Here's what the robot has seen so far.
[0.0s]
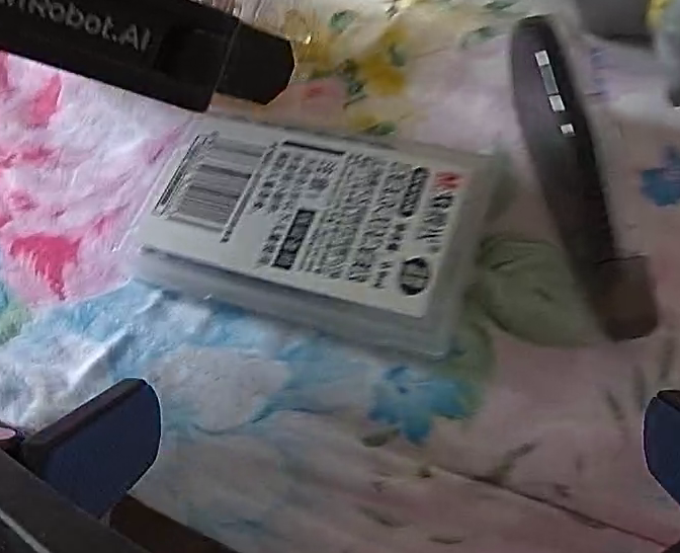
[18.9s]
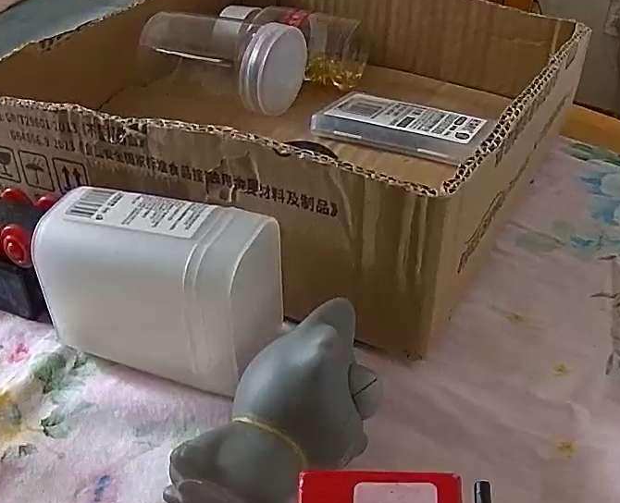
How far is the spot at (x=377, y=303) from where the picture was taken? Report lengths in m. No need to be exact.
0.24
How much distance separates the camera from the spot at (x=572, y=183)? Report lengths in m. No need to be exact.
0.36
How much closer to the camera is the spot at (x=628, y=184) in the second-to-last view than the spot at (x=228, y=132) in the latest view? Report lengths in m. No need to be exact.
0.04
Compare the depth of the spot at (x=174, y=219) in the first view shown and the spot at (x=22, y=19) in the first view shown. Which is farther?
spot at (x=174, y=219) in the first view shown
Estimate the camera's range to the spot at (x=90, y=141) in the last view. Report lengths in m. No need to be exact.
0.27
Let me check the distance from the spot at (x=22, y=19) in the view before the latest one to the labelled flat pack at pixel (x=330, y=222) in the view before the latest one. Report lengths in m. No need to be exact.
0.09
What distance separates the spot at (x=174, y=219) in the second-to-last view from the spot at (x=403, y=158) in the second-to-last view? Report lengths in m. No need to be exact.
0.06
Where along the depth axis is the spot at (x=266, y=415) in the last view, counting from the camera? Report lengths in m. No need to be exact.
0.19
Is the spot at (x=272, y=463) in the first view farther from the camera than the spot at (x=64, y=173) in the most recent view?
No
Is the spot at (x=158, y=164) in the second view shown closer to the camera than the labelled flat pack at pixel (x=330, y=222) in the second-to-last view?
No
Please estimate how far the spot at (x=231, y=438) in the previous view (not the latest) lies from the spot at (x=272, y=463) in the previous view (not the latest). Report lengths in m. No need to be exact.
0.01
